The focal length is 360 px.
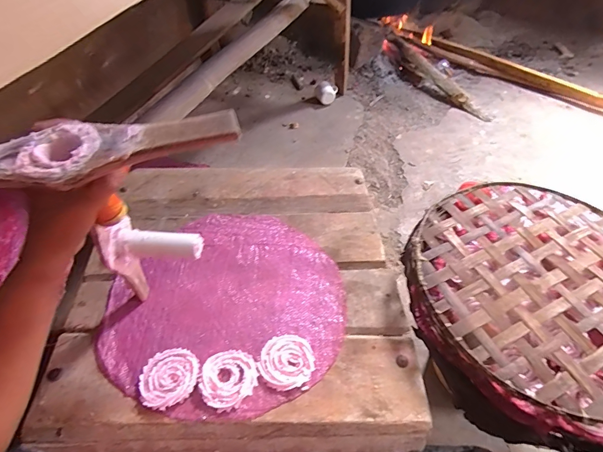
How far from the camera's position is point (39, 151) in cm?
29.5

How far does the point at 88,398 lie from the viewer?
0.468 meters

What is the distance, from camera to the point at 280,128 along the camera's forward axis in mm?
1434

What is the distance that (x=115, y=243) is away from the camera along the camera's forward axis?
444 millimetres

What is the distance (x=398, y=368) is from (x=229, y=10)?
4.417 ft

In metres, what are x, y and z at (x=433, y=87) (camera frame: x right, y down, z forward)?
(0.622, -0.654, 1.703)

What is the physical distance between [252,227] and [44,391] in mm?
379

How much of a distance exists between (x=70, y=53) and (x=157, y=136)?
3.179 ft

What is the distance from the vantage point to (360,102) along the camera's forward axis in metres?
1.604

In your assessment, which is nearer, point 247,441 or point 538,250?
point 247,441

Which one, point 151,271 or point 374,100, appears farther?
point 374,100

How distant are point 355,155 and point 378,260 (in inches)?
31.28

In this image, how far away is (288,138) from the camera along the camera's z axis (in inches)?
54.44

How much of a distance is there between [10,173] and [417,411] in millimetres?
508

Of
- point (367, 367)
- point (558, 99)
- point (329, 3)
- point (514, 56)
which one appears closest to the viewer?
point (367, 367)

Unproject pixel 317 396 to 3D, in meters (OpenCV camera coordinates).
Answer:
(0.022, 0.224, 0.476)

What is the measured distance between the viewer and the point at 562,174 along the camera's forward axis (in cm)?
126.8

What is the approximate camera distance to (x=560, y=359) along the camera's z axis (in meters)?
0.463

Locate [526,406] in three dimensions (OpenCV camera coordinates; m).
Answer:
(0.274, 0.221, 0.442)

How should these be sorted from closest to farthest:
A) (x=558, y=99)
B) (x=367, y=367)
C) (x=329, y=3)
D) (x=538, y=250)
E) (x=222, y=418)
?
1. (x=222, y=418)
2. (x=367, y=367)
3. (x=538, y=250)
4. (x=329, y=3)
5. (x=558, y=99)

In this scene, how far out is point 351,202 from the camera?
723 mm

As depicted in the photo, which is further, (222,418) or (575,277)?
(575,277)

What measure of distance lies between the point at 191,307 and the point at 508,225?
548mm
